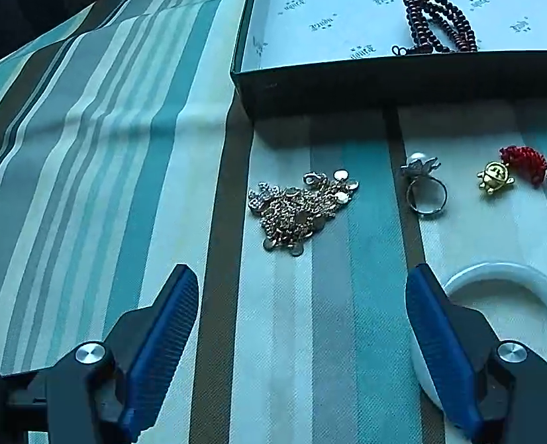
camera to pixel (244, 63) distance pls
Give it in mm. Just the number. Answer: 226
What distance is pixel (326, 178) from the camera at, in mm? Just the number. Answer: 198
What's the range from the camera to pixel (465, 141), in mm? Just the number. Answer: 194
